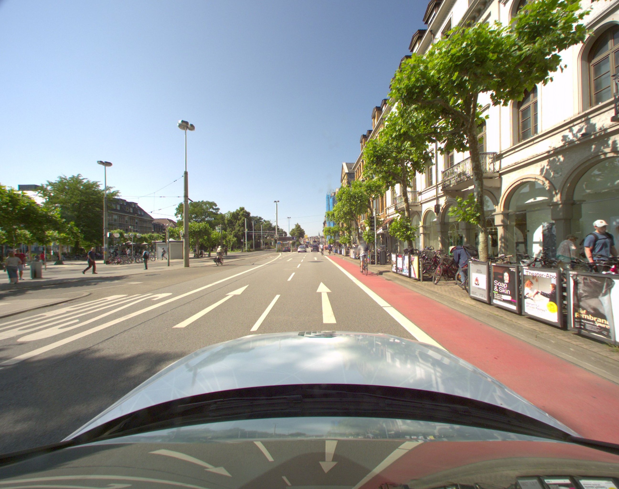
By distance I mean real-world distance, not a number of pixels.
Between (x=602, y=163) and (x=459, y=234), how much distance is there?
27.4ft

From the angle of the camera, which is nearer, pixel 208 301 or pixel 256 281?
pixel 208 301

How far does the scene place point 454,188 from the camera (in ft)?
41.2

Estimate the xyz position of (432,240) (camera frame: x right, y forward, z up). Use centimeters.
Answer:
(919, 1800, 23)

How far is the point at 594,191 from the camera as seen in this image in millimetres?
7958

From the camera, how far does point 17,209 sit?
12059mm

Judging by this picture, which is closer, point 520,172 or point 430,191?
point 520,172

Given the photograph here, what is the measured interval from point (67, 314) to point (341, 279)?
8571 millimetres

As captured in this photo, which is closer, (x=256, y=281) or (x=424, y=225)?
(x=256, y=281)

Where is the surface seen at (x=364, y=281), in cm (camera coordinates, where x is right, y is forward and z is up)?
(209, 952, -157)

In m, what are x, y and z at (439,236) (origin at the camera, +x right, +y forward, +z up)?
(8.51, 15.69, 0.46)

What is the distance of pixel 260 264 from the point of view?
2052cm

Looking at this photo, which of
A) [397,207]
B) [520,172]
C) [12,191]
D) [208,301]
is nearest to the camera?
[208,301]

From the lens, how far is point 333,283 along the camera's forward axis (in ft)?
30.2

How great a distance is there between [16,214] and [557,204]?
77.7 ft

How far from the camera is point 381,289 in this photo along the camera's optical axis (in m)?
7.94

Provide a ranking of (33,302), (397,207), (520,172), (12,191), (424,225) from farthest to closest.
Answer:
(397,207), (424,225), (12,191), (520,172), (33,302)

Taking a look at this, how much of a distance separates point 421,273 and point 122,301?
1052cm

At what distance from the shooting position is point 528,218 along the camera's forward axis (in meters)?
10.7

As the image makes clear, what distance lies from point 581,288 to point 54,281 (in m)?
20.2

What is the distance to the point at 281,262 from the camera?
75.4 ft

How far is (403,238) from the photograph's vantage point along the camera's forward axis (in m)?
12.9

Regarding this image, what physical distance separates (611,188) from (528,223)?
3.38 metres
